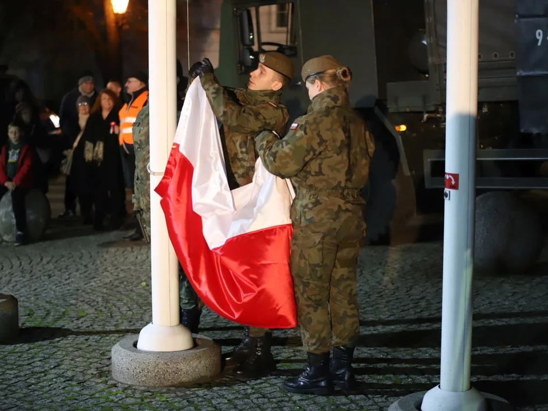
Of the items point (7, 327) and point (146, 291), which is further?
point (146, 291)

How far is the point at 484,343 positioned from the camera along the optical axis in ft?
33.4

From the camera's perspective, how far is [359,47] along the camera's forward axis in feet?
56.0

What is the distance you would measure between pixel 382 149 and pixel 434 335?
6843 mm

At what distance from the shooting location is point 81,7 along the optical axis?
90.3ft

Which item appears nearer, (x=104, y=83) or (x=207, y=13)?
(x=207, y=13)

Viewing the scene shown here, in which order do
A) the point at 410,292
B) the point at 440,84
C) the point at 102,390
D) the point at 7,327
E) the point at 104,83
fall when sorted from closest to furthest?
the point at 102,390, the point at 7,327, the point at 410,292, the point at 440,84, the point at 104,83

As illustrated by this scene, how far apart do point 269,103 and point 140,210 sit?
1870 mm

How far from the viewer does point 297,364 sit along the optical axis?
9.40 metres

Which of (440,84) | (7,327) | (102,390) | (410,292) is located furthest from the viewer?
(440,84)

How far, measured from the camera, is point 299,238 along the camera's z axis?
326 inches

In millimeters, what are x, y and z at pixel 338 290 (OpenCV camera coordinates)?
(356, 470, 8504)

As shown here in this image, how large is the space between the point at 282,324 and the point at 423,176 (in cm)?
875

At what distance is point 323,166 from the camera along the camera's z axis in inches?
319

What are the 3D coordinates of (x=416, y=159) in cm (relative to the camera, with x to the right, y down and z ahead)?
(158, -51, 1708)

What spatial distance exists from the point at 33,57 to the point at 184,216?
20688 mm

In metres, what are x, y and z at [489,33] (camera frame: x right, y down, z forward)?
(2.27, -1.81, 16.14)

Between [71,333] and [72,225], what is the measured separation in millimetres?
9780

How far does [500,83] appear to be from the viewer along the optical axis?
16.2 m

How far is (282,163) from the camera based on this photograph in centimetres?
803

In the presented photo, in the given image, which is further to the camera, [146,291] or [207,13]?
[207,13]

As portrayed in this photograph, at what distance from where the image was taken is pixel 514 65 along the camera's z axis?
16154 millimetres

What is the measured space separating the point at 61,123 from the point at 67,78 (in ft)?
24.5
